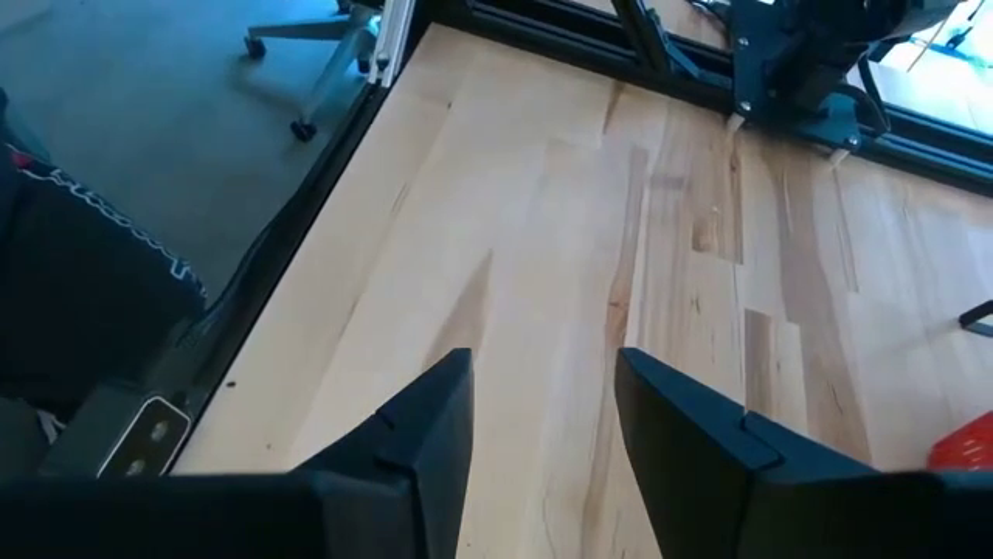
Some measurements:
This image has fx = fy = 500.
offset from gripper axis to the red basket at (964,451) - Right 273 millimeters and down 152 millimeters.
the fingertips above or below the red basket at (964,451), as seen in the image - Above.
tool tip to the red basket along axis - 157 millimeters.
